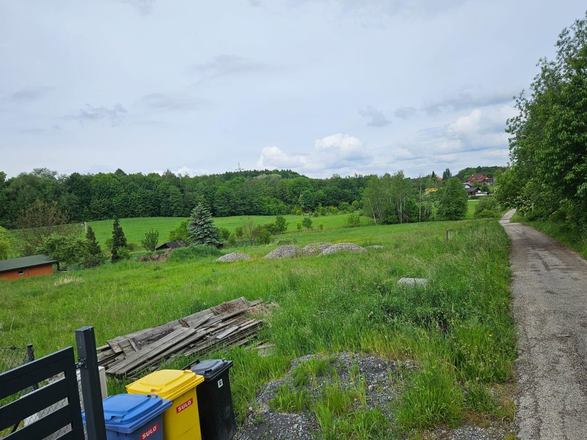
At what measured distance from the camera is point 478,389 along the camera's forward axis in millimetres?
4590

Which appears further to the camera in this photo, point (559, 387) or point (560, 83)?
point (560, 83)

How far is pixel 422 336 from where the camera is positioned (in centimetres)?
600

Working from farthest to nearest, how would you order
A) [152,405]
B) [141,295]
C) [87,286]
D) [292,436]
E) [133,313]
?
[87,286] > [141,295] > [133,313] > [292,436] > [152,405]

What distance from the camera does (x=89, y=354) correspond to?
2.82 meters

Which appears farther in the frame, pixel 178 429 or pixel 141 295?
pixel 141 295

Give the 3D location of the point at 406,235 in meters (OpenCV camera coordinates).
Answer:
(11.73, 1.63, 35.58)

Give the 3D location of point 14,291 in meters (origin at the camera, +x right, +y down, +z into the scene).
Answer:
(-14.98, 3.87, 18.45)

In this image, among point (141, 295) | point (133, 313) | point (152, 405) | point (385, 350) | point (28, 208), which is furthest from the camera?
point (28, 208)

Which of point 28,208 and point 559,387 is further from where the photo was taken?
point 28,208

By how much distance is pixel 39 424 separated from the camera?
2413mm

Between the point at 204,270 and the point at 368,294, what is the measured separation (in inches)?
577

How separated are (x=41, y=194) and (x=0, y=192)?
678cm

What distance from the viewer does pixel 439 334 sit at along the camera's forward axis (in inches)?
237

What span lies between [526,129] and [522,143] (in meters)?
3.12

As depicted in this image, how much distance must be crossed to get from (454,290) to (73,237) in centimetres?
4477

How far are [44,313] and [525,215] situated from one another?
48.2 meters

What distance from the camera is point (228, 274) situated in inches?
721

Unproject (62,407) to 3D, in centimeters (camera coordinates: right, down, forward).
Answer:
(-178, 144, 263)

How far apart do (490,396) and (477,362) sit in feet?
2.37

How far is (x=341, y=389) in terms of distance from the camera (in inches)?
191

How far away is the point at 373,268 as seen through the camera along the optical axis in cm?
1207

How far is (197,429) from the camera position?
3886 mm
